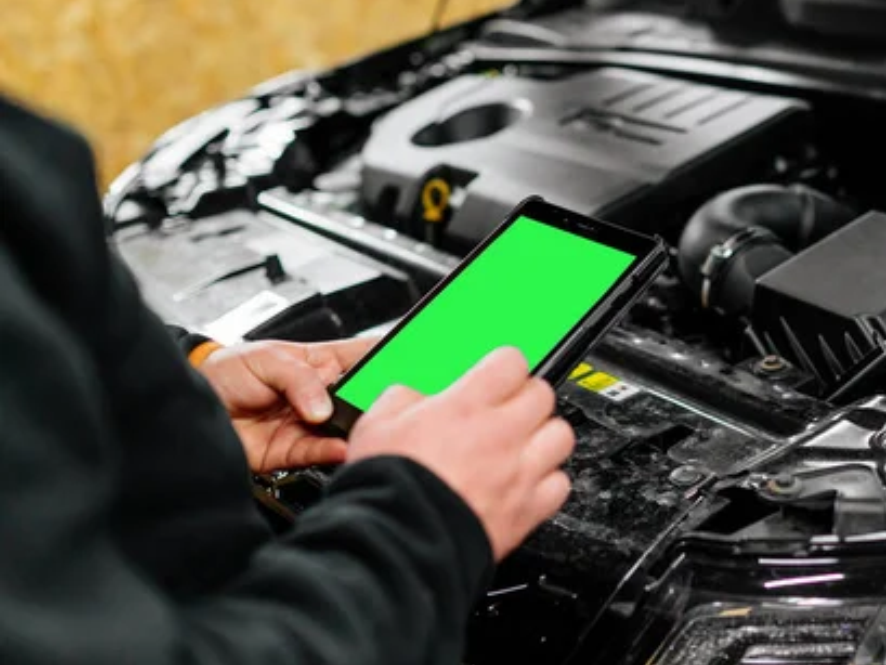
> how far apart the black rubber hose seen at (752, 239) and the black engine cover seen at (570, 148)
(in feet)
1.1 feet
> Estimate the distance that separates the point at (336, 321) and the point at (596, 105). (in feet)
1.5 feet
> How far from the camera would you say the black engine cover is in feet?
7.1 feet
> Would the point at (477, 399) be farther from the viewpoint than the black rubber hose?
no
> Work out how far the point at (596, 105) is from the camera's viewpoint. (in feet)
7.5 feet
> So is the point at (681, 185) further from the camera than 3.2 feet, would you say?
yes
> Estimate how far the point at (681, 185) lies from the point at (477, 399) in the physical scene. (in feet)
2.4 feet
